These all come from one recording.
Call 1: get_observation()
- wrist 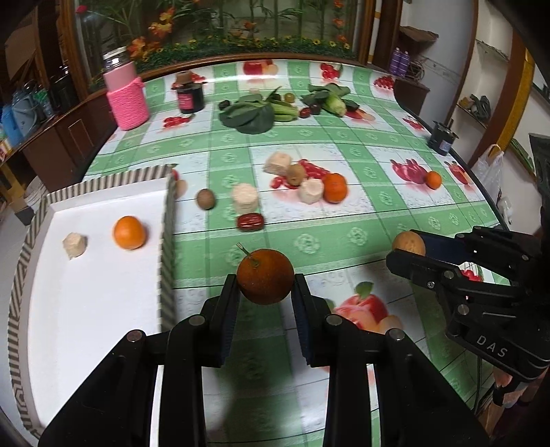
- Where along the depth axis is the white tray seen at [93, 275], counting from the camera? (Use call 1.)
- 6.5 inches
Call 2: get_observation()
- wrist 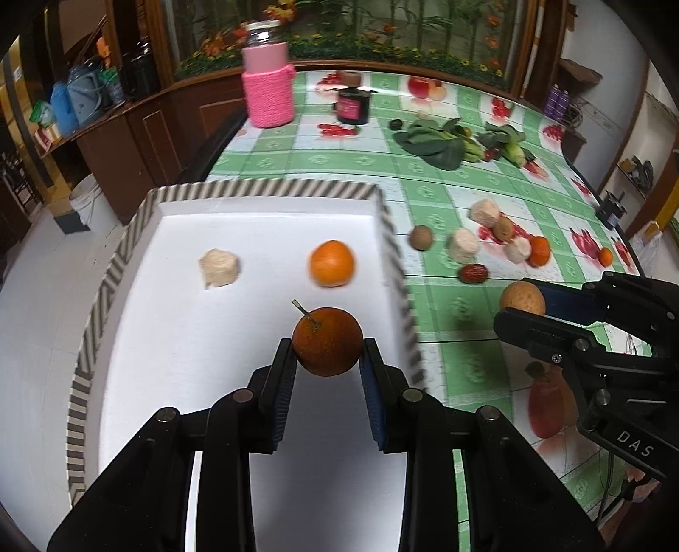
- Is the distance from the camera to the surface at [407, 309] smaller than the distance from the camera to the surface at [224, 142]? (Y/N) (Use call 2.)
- Y
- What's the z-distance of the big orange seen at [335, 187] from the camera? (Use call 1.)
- 8.4 inches
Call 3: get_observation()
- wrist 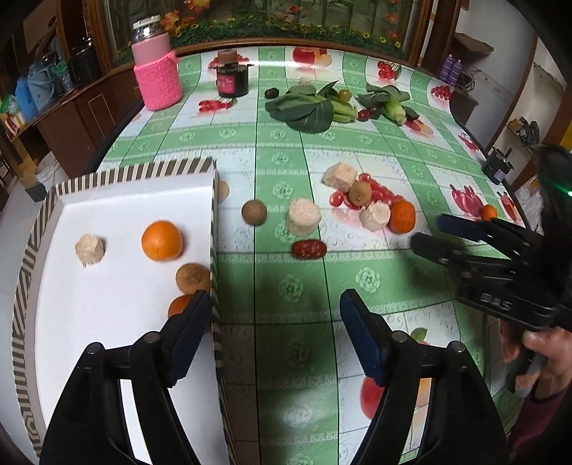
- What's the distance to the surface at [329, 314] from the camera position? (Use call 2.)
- 4.3 inches
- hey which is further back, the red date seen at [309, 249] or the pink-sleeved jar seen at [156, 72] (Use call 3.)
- The pink-sleeved jar
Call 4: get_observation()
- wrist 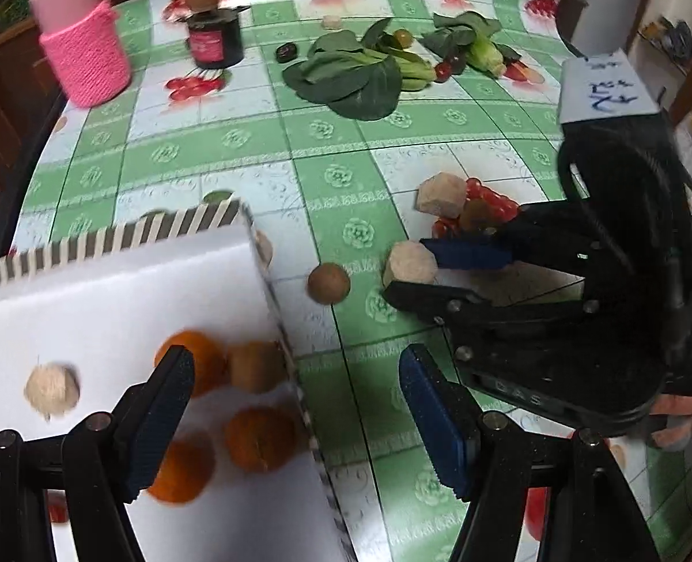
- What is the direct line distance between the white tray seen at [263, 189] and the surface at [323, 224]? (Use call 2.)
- 2.5 inches
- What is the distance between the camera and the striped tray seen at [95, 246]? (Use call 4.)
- 6.3 inches
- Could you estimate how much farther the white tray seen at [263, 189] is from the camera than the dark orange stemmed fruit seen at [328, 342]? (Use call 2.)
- 4.8 inches
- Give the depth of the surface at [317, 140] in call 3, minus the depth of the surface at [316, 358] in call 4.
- 3.4 inches
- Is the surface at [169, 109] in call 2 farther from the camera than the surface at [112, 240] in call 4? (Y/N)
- Y
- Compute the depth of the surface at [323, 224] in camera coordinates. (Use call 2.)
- 9.2 inches
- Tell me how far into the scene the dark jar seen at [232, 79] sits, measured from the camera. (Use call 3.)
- 11.9 inches
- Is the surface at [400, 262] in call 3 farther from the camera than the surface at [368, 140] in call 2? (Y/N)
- N
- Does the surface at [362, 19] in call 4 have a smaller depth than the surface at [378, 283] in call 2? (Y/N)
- N
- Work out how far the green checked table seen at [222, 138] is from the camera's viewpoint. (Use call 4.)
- 9.8 inches
